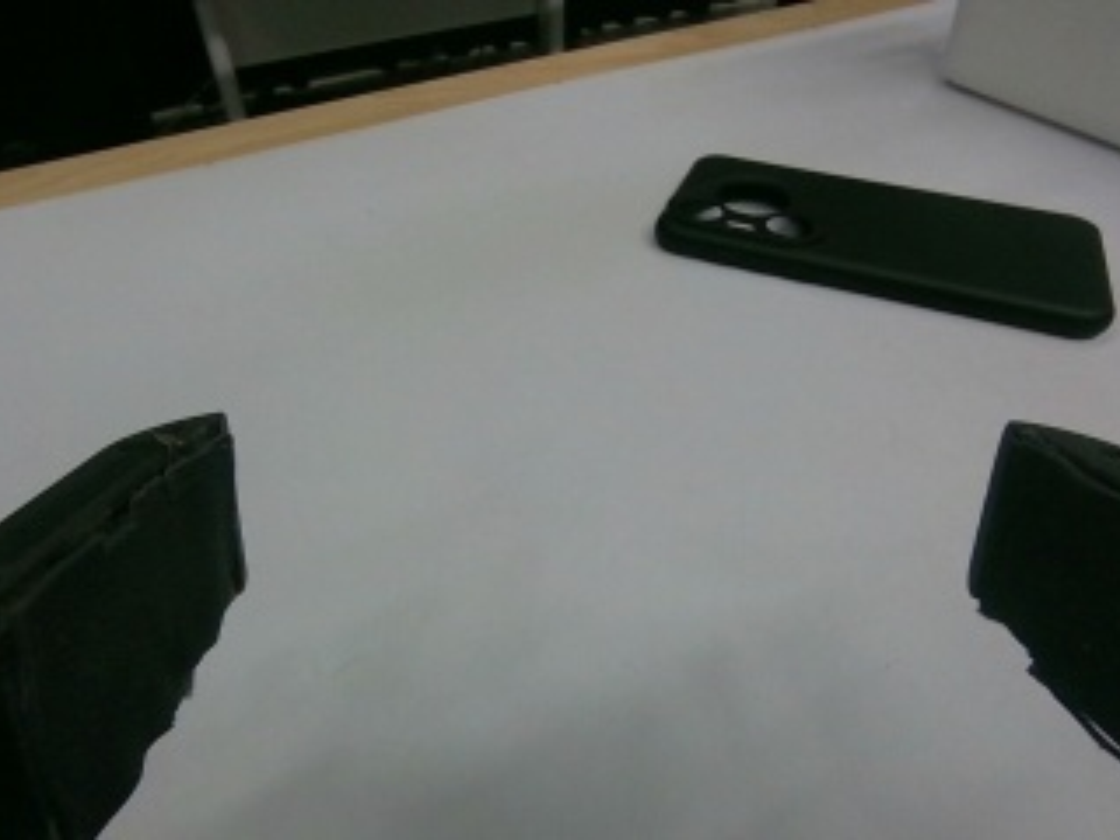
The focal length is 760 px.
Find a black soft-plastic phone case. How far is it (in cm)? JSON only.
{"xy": [974, 257], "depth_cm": 28.2}
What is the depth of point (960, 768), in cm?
15.9
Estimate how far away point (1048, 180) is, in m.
0.347
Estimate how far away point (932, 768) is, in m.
0.160
